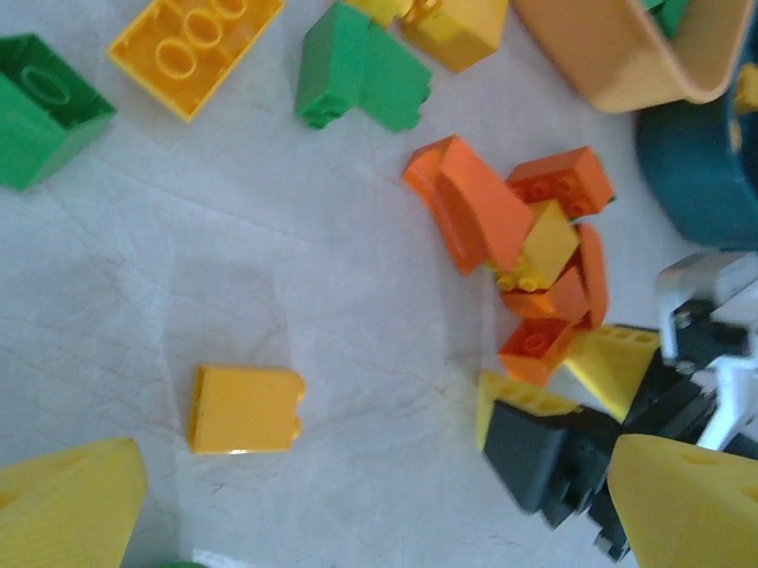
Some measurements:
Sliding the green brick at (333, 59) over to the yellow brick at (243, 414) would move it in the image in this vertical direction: down.
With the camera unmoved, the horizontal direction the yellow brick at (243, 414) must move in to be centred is right.
